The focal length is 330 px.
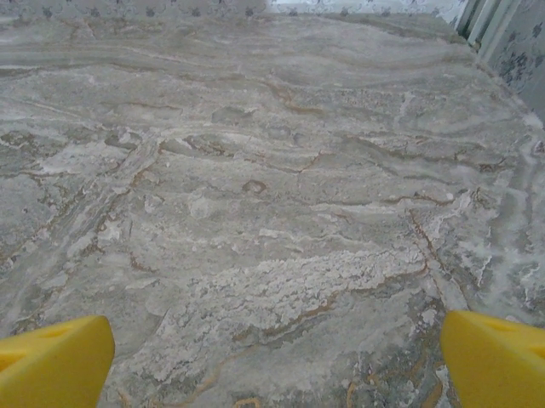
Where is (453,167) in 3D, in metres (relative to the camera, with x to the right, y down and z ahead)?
(0.124, -0.025, 0.228)

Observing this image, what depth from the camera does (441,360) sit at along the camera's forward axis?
0.484 feet

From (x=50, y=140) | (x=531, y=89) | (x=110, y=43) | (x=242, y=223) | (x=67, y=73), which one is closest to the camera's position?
(x=242, y=223)

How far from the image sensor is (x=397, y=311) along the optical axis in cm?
16.2

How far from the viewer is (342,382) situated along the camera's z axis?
0.141 m

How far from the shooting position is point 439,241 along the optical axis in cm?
18.8

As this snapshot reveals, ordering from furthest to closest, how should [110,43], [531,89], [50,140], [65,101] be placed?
[531,89], [110,43], [65,101], [50,140]

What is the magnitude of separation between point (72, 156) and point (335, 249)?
0.185 metres

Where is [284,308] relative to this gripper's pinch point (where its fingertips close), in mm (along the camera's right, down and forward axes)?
(4, 15, 68)

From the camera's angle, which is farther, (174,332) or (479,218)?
(479,218)

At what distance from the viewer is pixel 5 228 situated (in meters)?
0.186

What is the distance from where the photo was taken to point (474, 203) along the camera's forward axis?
20.7cm

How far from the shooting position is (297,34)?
0.354m

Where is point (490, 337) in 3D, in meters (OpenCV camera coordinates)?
(0.049, 0.030, 0.075)

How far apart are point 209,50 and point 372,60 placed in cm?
16.0

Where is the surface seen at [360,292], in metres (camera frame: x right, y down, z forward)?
(0.044, 0.045, 0.167)

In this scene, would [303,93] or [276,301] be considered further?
[303,93]

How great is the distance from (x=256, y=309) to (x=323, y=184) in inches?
3.63

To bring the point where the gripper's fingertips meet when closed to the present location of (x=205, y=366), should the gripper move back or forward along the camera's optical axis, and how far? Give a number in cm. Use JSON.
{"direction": "forward", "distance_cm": 5.0}

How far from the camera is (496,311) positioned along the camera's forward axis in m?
0.163

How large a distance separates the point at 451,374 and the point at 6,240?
0.715ft

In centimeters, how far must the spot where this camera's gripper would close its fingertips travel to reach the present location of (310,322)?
6.9

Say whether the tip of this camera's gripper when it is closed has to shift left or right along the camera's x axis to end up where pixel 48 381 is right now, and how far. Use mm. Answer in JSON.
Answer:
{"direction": "left", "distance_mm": 49}

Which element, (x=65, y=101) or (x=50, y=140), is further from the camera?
(x=65, y=101)

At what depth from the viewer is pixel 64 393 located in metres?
0.074

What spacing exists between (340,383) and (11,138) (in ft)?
0.871

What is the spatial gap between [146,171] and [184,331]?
112 mm
